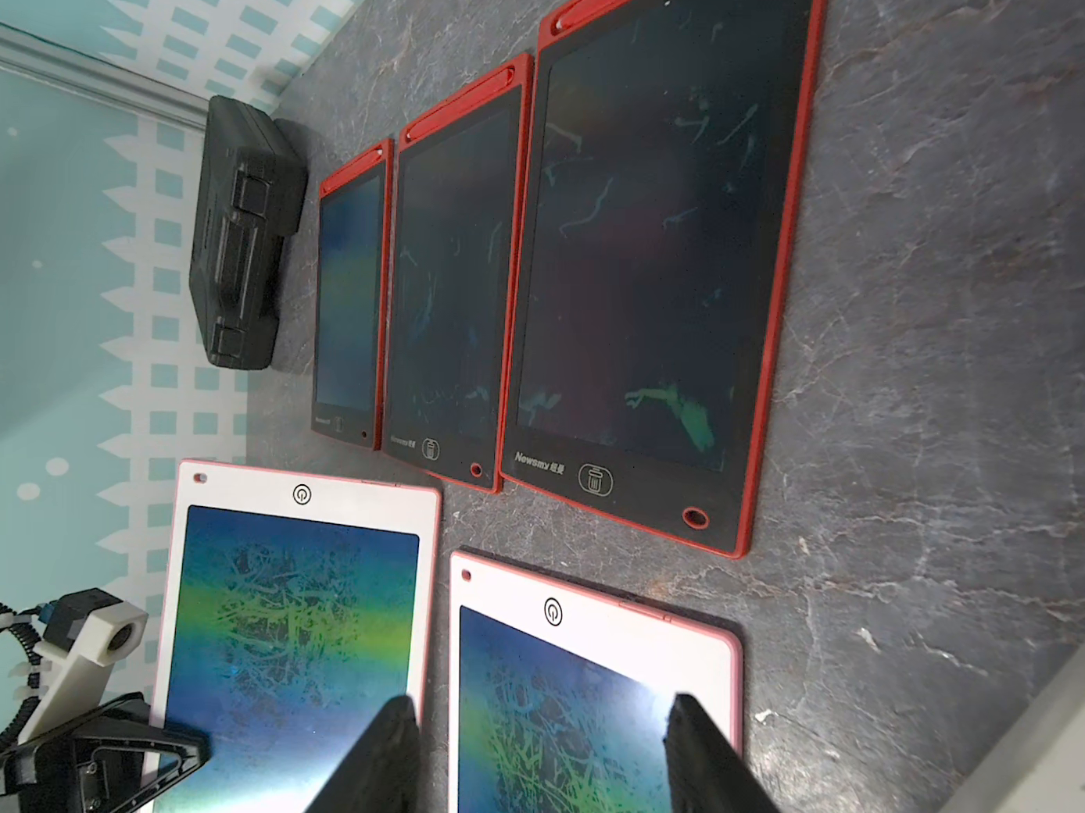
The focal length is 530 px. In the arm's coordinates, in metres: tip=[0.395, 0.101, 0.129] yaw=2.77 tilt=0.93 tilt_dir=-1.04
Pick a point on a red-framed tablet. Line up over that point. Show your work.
Red-framed tablet: pixel (460, 165)
Going straight down, the gripper lands at: (804, 619)
Error right in the picture ≈ -0.197 m
Error up in the picture ≈ 0.222 m
Picture right, in the arm's axes = (cos(yaw), sin(yaw)) = (cos(2.77), sin(2.77)) = (-0.932, 0.363)
Picture up, in the arm's axes = (-sin(yaw), cos(yaw)) = (-0.363, -0.932)
Move = error right · picture right + error up · picture up = -0.197 · (-0.932, 0.363) + 0.222 · (-0.363, -0.932) = (0.103, -0.278) m
Goal = tip + move = (0.395, 0.101) + (0.103, -0.278) = (0.498, -0.177) m
Length of the move = √(0.103² + (-0.278)²) = 0.296 m
Lined up to begin with (within 0.02 m)? 0.296 ≥ 0.02, so no
